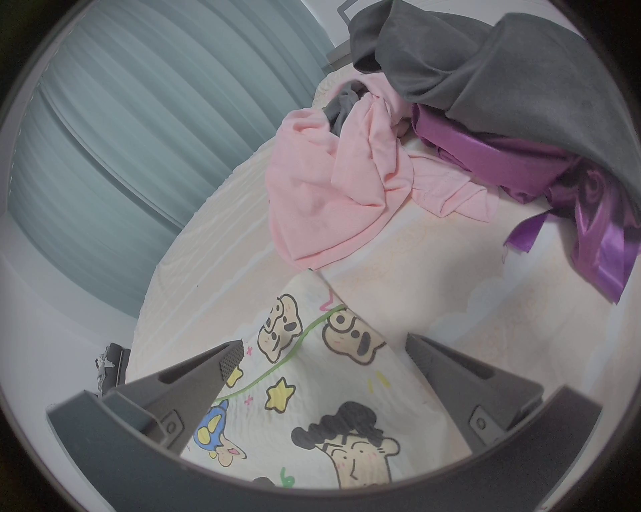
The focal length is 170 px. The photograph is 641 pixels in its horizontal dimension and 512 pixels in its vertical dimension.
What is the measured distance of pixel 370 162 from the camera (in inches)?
4.50

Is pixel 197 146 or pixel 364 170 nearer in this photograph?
pixel 364 170

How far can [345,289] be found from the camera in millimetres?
113

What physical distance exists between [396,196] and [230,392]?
0.193 meters

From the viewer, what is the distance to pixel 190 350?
0.593 feet

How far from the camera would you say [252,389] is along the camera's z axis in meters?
0.091

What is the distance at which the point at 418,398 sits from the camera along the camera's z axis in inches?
2.21

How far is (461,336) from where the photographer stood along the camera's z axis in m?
0.064

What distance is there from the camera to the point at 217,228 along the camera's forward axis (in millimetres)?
373

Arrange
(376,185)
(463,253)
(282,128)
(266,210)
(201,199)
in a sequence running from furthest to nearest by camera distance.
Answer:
(201,199), (266,210), (282,128), (376,185), (463,253)

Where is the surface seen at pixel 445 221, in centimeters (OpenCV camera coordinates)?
(8.3, -2.3, 9.8)

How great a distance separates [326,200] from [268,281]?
92 millimetres

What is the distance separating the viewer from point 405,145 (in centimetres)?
15.5

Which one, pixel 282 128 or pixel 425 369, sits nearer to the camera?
pixel 425 369

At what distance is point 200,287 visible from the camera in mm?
255

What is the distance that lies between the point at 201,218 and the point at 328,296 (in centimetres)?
70.7

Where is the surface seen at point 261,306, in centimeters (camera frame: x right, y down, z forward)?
(-5.3, 4.5, 14.9)

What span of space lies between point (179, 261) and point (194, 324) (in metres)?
0.389

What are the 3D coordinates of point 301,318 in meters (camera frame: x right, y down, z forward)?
(-0.011, 0.039, 0.105)

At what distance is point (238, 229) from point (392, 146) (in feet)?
0.847

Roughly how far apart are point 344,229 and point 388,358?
88 mm

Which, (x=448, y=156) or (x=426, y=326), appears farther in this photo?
(x=448, y=156)

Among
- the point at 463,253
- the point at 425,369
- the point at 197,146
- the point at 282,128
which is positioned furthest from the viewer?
the point at 197,146
